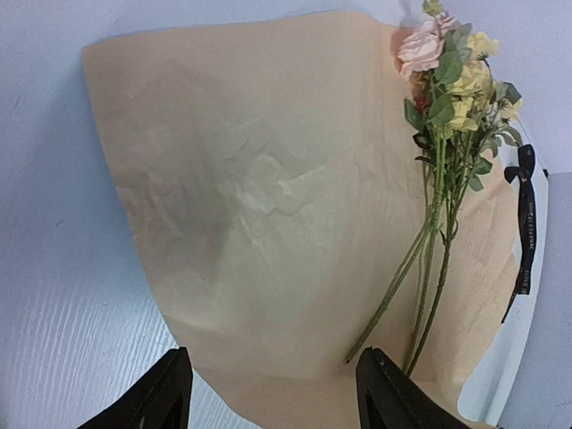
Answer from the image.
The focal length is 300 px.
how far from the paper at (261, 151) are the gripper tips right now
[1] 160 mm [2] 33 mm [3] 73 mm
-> [1]
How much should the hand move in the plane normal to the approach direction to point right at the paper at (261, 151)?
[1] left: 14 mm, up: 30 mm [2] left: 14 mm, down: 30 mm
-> [1]
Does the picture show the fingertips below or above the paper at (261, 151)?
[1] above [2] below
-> [2]
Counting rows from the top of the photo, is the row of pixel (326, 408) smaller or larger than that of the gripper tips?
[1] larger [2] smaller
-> [1]
